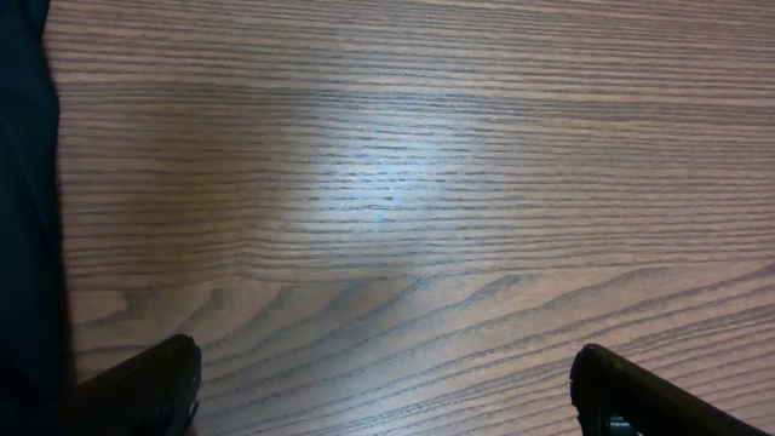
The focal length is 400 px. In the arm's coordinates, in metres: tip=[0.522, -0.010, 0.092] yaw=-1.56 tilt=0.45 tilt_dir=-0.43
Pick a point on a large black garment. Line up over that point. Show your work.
Large black garment: at (30, 282)
Going straight down, the gripper lands at: (346, 278)
Offset right in the image ≈ -0.124 m
Offset up in the image ≈ 0.004 m
Image right, in the arm's axes = (cos(yaw), sin(yaw)) = (cos(-1.56), sin(-1.56)) = (0.011, -1.000)
Image up, in the arm's axes = (-sin(yaw), cos(yaw)) = (1.000, 0.011)
Move = offset right × image right + offset up × image up = -0.124 × (0.011, -1.000) + 0.004 × (1.000, 0.011) = (0.003, 0.124) m
New position = tip + move = (0.522, -0.010) + (0.003, 0.124) = (0.525, 0.114) m
Distance to move = √(0.003² + 0.124²) = 0.124 m
Lined up already (within 0.02 m)? 0.124 ≥ 0.02, so no
